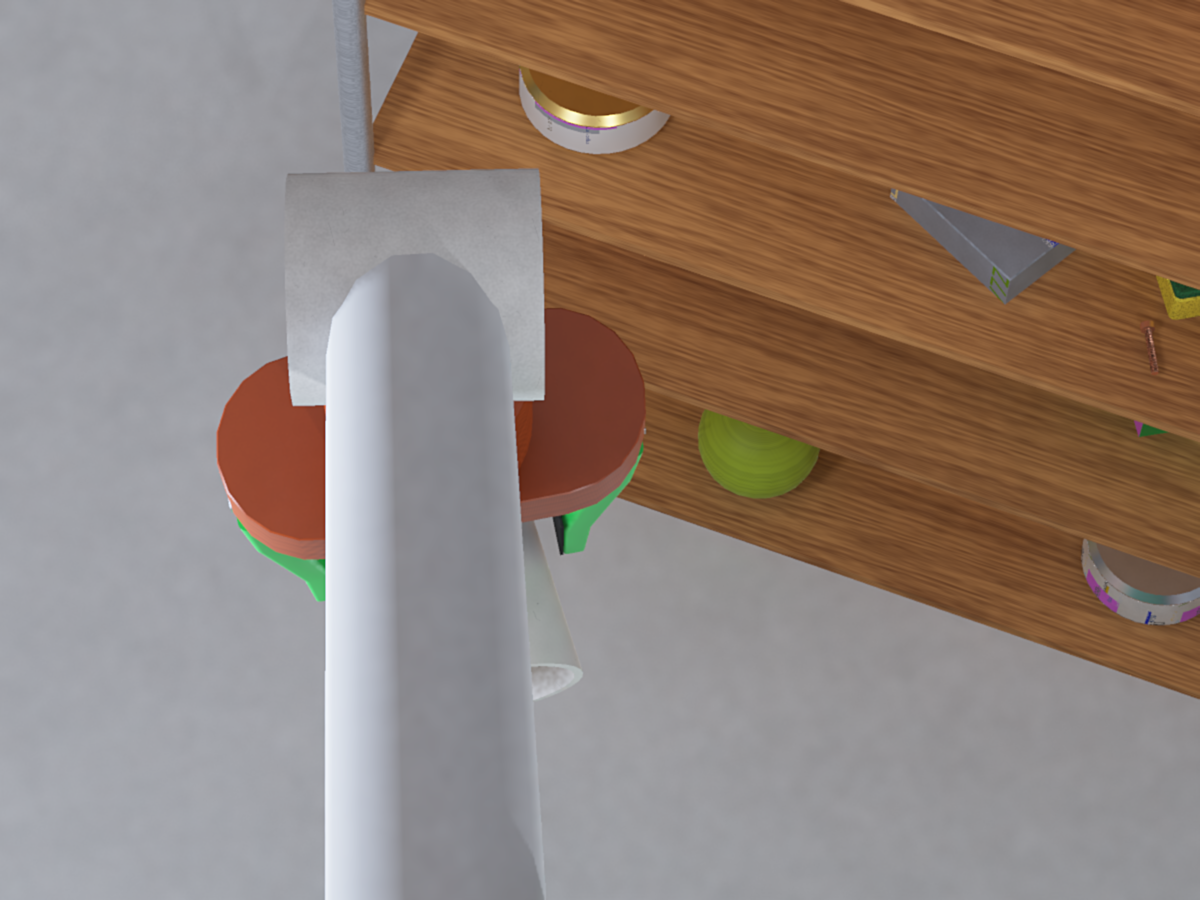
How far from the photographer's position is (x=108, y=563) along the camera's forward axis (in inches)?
90.23

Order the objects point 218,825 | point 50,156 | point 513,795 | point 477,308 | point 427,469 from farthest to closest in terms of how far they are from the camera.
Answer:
point 50,156
point 218,825
point 477,308
point 427,469
point 513,795

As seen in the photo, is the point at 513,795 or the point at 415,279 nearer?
the point at 513,795

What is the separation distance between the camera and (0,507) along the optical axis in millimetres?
2308

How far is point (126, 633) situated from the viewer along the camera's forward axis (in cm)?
227.0

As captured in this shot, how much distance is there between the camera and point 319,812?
2.22 m

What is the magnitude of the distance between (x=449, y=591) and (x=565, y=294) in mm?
1327

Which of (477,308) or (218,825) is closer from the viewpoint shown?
(477,308)

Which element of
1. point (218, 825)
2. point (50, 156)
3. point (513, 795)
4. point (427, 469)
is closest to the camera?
point (513, 795)

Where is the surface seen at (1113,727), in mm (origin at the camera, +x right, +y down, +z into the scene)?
(296, 160, 2253)

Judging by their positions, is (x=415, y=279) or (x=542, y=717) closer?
(x=415, y=279)

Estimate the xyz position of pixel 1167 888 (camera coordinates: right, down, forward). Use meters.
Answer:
(0.320, 0.248, 2.205)

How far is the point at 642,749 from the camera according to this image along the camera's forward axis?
224.0 cm

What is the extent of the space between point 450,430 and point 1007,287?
3.684ft

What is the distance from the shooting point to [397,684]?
86.6 cm

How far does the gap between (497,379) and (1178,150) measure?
3.323 feet

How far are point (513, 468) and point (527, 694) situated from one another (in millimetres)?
89

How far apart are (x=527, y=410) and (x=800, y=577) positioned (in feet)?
3.88

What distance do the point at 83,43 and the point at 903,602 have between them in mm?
638

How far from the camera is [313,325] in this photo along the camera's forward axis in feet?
3.31

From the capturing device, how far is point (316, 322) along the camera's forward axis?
1.01m

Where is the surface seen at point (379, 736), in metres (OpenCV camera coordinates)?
(-0.048, 0.063, 0.855)

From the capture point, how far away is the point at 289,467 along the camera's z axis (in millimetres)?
1165
